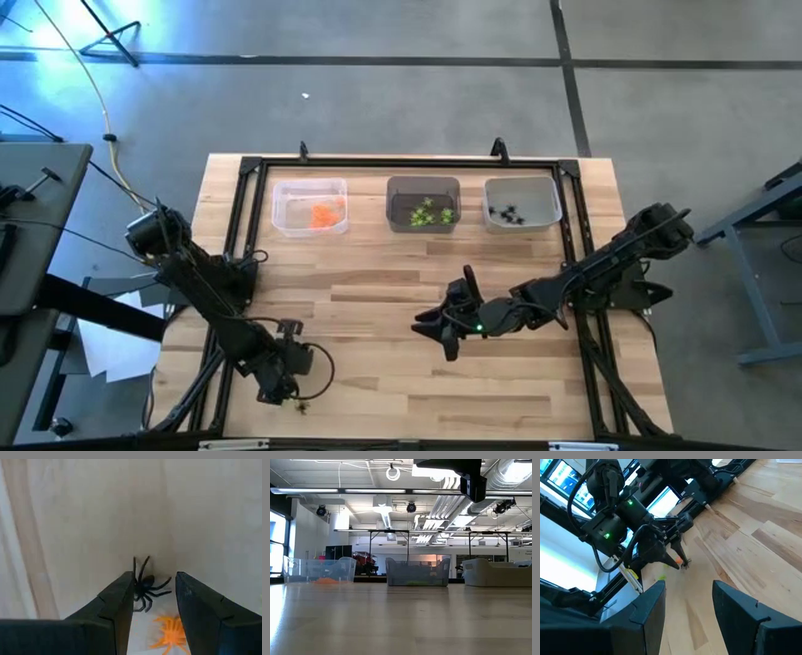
Straight-line range from the fingertips to the orange trinket at column 171, row 632: 4 cm.
In this camera frame, the fingers aim at the black spider trinket at column 147, row 587 once they move down.
Measured from the camera, the black spider trinket at column 147, row 587 is 12 cm away.
